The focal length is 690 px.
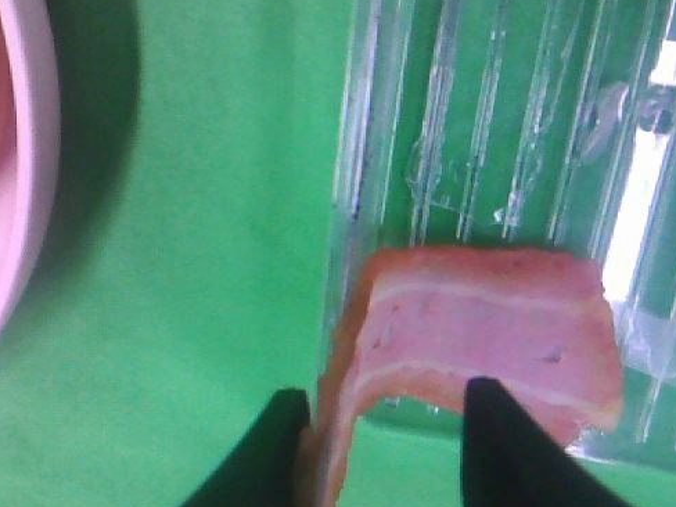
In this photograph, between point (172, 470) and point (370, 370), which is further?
point (172, 470)

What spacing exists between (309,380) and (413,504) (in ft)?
0.156

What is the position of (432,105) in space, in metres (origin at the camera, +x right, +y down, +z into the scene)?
(0.022, -0.034, 0.160)

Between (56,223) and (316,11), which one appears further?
(56,223)

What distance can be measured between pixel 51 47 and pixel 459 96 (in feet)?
0.288

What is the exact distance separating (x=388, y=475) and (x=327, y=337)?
45 millimetres

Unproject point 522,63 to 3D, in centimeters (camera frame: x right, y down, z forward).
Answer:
(4.2, -4.3, 15.5)

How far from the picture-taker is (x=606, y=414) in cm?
16.8

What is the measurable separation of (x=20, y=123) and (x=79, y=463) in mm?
106

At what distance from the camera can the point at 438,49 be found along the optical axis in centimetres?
15.6

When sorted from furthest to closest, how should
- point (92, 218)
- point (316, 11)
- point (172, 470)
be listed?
point (172, 470)
point (92, 218)
point (316, 11)

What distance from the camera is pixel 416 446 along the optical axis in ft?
0.619

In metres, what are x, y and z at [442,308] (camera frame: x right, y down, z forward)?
(0.026, 0.014, 0.170)

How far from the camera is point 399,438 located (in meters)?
0.189

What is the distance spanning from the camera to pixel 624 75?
0.153 meters

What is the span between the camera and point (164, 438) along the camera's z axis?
19.7 centimetres

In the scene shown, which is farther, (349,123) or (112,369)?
(112,369)

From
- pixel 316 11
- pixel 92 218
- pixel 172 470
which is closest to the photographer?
pixel 316 11

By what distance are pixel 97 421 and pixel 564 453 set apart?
145 mm

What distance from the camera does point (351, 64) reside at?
160 mm

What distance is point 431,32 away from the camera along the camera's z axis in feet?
0.509

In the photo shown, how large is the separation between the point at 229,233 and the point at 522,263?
7.3 cm

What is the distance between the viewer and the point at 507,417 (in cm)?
10.1
